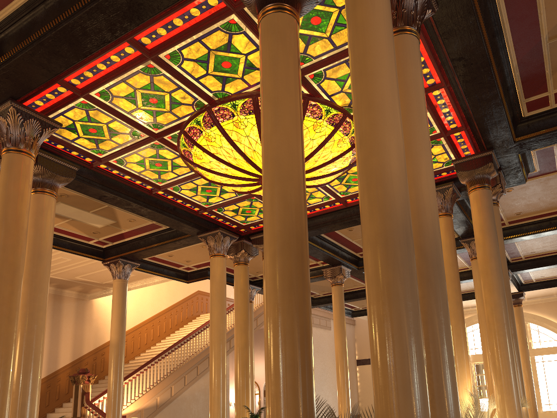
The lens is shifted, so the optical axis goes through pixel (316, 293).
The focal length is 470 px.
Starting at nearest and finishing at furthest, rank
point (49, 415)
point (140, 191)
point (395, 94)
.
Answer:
point (395, 94)
point (140, 191)
point (49, 415)

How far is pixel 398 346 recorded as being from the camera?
2.94 m

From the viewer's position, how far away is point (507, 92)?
652 centimetres

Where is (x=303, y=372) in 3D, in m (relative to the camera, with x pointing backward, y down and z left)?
(-3.34, 0.56, 0.08)

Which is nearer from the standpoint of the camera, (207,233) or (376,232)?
(376,232)

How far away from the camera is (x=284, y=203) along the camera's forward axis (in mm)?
3596

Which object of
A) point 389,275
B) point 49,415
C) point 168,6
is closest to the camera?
point 389,275

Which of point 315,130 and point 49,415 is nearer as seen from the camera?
point 315,130

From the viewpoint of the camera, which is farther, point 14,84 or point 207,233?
point 207,233

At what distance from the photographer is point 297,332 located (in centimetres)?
338

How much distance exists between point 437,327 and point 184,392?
1269cm

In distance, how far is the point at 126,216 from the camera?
397 inches

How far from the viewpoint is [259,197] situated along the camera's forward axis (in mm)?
9404

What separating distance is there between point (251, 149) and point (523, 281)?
14535 millimetres

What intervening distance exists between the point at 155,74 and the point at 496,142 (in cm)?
506

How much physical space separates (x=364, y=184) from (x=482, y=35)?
10.4 feet

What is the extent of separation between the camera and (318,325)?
2343 centimetres

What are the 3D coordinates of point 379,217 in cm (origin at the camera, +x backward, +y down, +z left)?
(-315, -51, -42)

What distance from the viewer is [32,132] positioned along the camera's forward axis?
5984 mm

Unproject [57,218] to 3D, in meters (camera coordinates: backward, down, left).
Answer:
(-9.96, -1.57, 5.46)

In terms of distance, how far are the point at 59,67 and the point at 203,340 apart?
11.6 m

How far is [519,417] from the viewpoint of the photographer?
22.6ft

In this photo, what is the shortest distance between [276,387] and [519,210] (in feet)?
31.6
